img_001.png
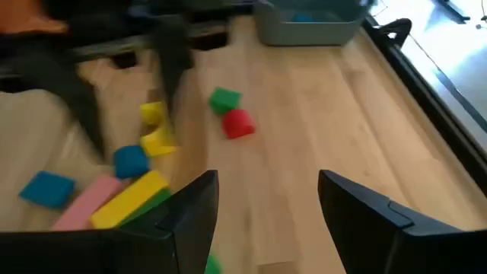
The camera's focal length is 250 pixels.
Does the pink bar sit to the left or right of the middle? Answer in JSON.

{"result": "left"}

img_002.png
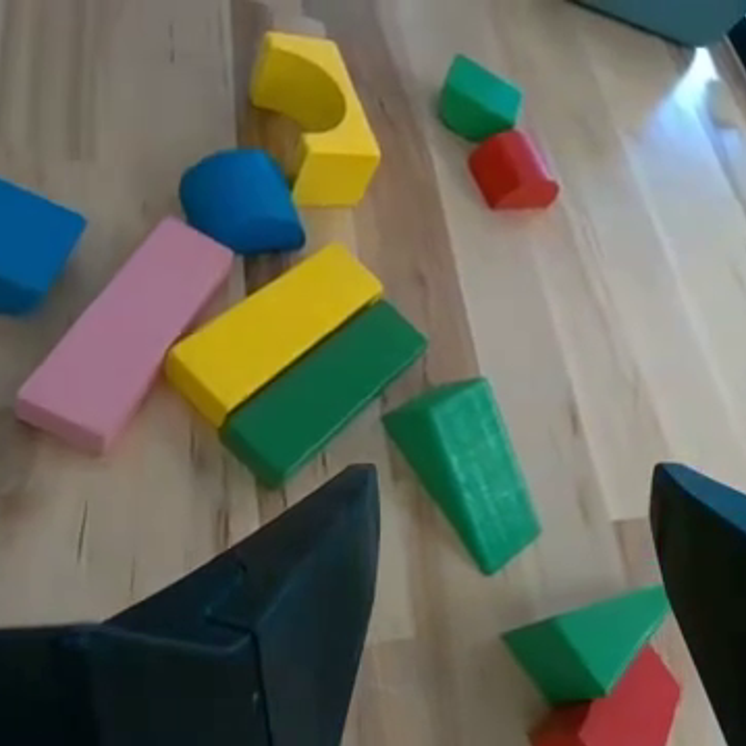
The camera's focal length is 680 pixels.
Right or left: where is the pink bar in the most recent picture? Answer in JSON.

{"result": "left"}

